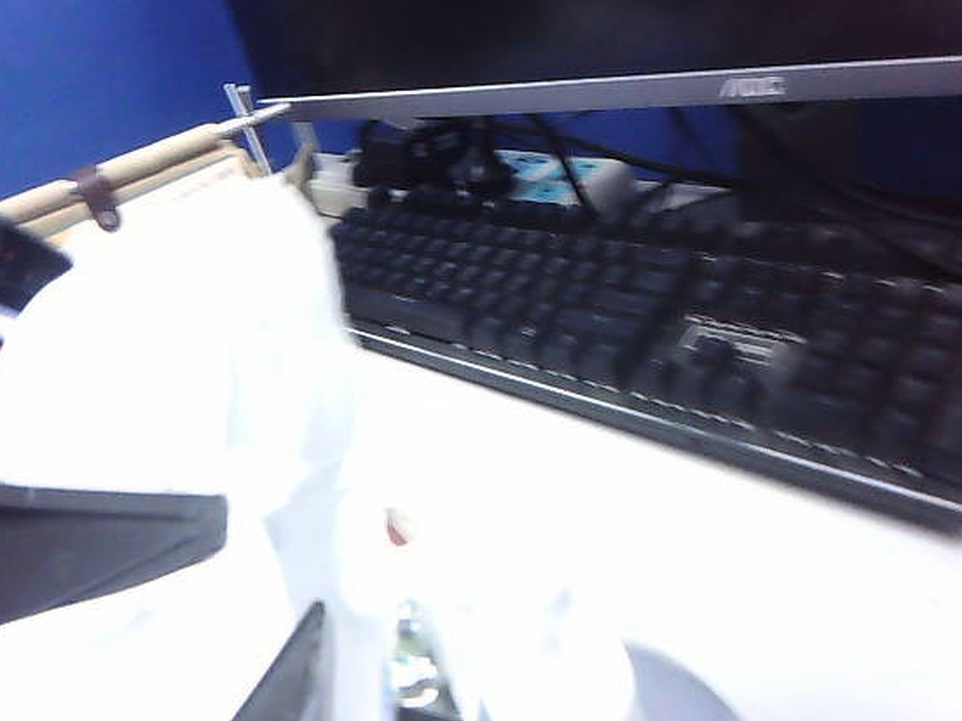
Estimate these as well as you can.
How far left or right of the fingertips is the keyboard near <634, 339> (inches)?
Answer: Right: 3.9 in
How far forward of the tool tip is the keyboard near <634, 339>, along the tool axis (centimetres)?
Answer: 25.2 cm
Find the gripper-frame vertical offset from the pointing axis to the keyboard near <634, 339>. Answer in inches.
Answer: Down: 5.2 in
